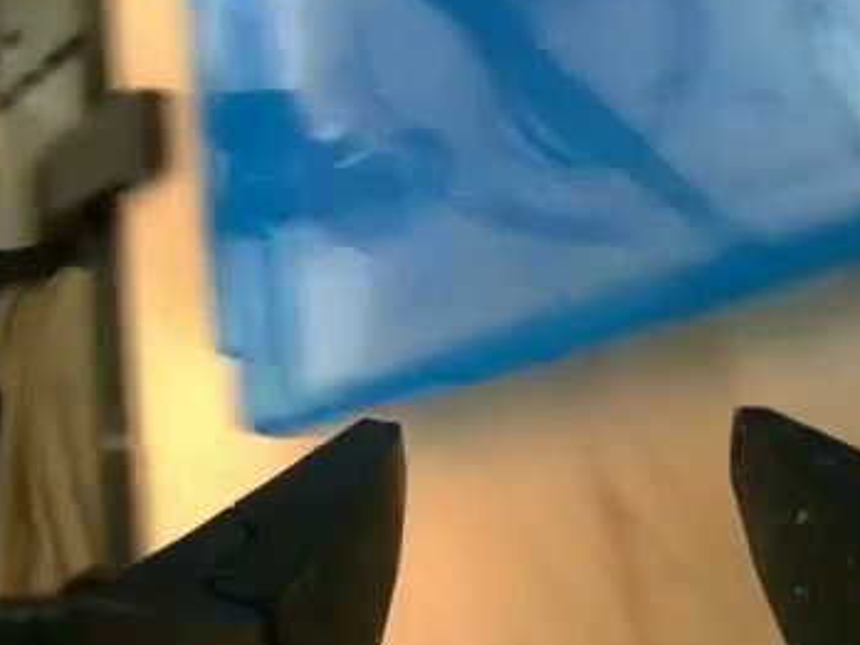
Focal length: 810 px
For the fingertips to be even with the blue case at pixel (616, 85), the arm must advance 2.0 in.
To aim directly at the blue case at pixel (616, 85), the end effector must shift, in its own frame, up.
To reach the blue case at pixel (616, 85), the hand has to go right.
